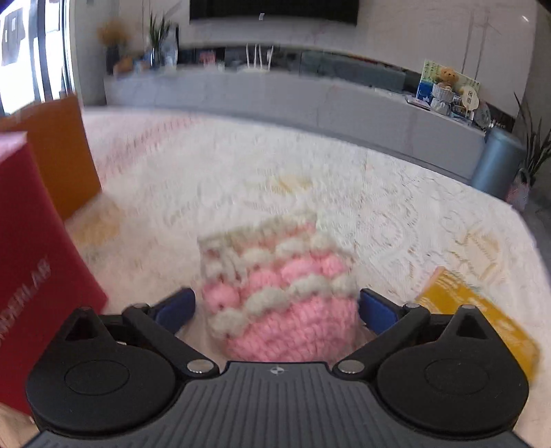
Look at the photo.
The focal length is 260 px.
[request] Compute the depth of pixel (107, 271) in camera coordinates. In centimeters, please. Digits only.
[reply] 16.1
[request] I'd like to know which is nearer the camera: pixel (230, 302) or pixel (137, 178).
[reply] pixel (230, 302)
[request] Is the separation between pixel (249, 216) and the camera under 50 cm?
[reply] yes
